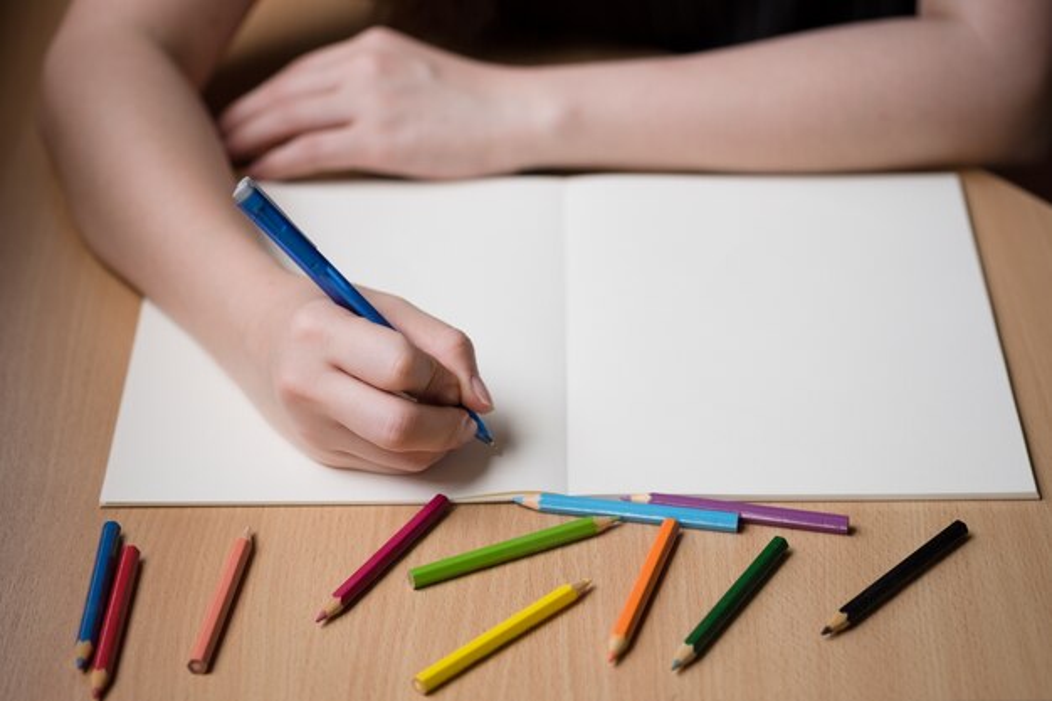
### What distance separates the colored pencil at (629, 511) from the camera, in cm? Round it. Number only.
74

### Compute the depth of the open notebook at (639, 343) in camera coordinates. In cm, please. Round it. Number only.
79

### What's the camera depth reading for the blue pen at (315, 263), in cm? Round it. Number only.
71

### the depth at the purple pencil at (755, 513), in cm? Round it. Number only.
74

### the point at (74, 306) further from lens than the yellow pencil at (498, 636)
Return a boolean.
True

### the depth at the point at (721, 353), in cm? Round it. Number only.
79

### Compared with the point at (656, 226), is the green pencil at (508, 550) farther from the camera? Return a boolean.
False

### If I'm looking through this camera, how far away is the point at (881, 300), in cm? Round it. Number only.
81

